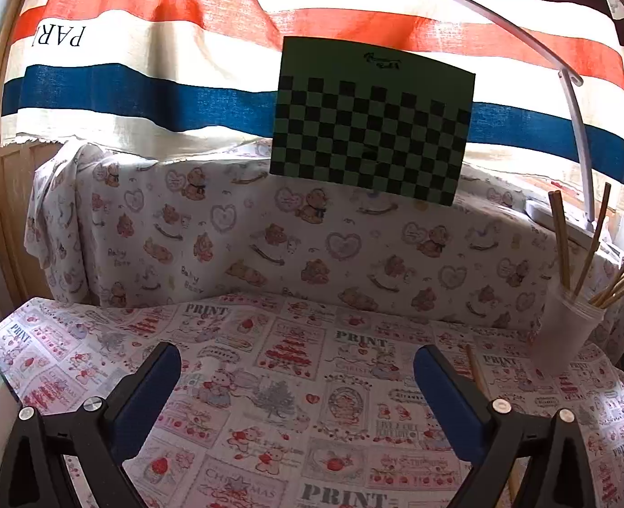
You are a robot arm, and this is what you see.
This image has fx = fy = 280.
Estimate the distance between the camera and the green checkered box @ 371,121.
Close to 213 millimetres.
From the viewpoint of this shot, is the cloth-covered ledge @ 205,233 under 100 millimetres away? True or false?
False
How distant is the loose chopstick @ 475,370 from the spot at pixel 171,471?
approx 288 millimetres
